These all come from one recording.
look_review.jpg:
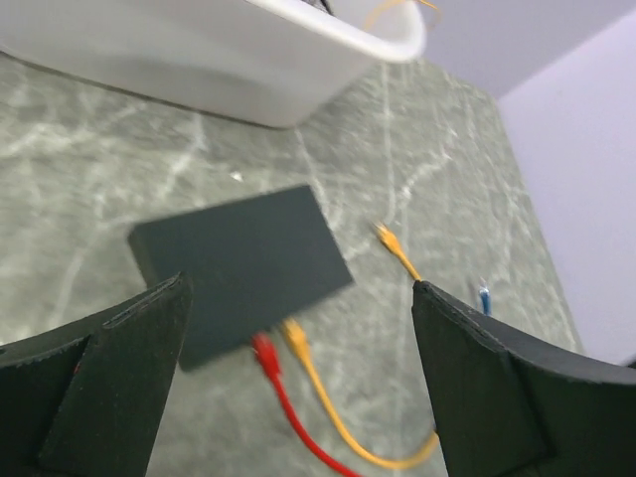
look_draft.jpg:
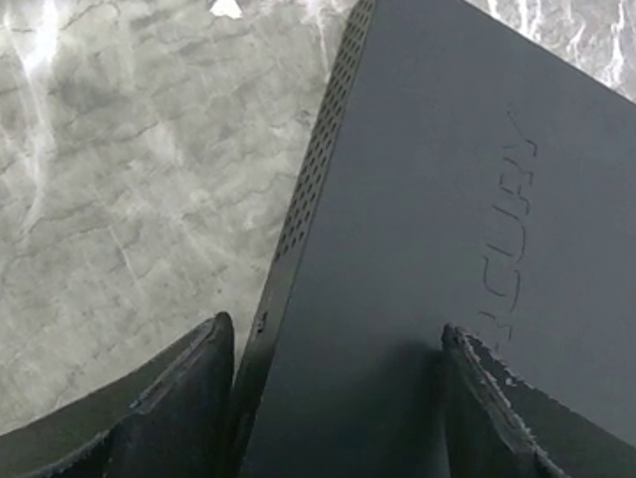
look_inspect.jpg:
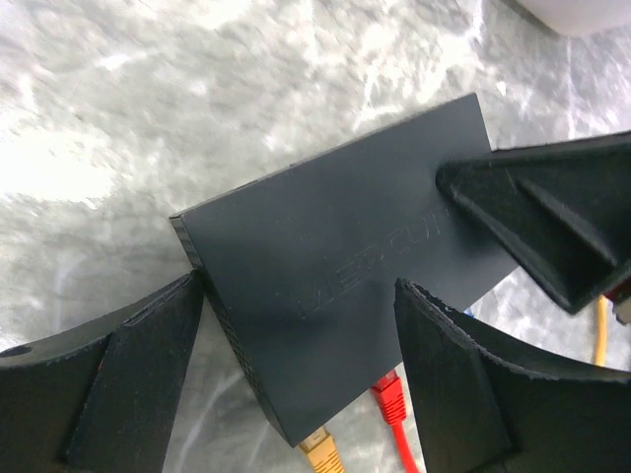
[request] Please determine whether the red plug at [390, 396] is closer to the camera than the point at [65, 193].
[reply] no
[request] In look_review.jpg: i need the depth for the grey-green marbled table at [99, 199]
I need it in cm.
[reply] 26.4
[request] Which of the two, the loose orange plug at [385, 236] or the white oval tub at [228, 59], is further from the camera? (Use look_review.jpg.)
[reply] loose orange plug
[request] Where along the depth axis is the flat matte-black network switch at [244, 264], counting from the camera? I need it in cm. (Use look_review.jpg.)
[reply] 28.5
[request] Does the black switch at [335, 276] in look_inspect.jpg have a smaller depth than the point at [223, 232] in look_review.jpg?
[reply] yes
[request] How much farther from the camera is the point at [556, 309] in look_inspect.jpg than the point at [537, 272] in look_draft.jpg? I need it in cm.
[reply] 12.6
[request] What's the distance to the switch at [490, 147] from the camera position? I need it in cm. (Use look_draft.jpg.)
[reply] 17.3
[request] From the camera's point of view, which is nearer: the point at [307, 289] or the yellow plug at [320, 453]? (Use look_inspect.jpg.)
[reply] point at [307, 289]
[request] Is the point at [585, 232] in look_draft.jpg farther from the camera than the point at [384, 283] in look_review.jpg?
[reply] no
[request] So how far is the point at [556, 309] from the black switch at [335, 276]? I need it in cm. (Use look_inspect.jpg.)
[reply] 22.6
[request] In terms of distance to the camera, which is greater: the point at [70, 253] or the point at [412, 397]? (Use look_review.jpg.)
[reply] point at [412, 397]
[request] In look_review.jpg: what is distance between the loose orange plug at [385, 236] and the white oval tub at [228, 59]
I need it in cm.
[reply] 23.4
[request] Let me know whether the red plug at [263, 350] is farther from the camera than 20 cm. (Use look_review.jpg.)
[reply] yes
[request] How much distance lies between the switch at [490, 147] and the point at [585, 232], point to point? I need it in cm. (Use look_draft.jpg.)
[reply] 3.4
